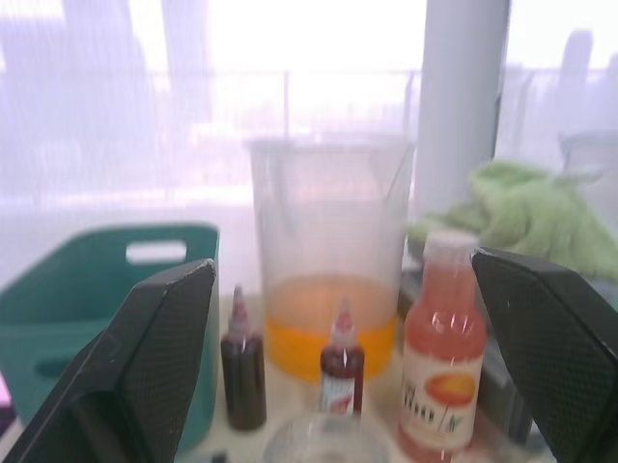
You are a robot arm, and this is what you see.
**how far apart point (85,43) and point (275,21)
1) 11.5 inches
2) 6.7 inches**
1) 11.5 inches

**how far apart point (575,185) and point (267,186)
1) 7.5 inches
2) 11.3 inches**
2) 11.3 inches

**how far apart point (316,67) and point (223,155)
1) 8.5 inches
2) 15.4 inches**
1) 8.5 inches

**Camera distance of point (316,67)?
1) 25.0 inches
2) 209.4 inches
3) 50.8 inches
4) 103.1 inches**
1) 25.0 inches

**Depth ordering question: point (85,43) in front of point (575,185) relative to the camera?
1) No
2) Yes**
1) No

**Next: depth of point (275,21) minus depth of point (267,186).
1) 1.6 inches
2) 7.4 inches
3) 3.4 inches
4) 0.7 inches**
2) 7.4 inches

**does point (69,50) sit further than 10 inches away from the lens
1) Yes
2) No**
1) Yes

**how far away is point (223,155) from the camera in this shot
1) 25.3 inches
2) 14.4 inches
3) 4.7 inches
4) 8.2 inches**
1) 25.3 inches

